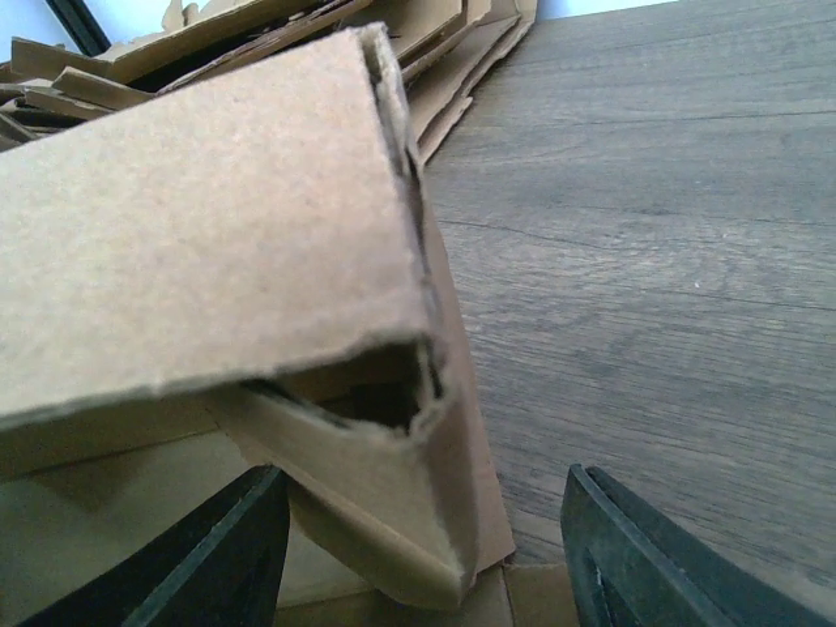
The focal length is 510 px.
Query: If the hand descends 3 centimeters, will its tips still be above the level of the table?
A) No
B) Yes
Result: B
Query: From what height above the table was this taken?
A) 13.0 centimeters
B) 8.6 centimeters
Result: A
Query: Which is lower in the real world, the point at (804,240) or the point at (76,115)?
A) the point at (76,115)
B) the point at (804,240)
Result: B
